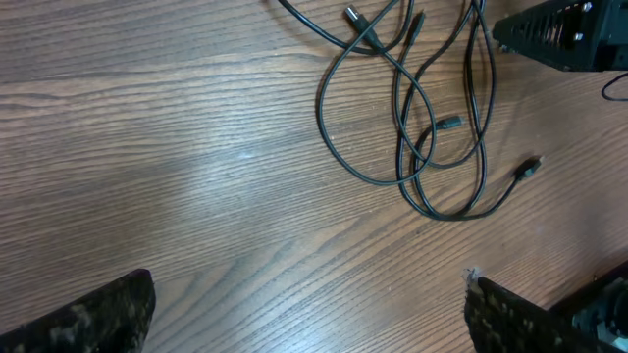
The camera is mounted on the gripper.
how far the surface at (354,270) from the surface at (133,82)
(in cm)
24.6 centimetres
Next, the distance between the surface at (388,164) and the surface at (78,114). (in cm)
25.9 centimetres
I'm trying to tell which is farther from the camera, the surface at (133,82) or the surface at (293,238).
the surface at (293,238)
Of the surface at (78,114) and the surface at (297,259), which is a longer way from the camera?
the surface at (297,259)
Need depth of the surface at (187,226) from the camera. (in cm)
25.0 centimetres
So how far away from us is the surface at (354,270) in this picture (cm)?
30.7 centimetres
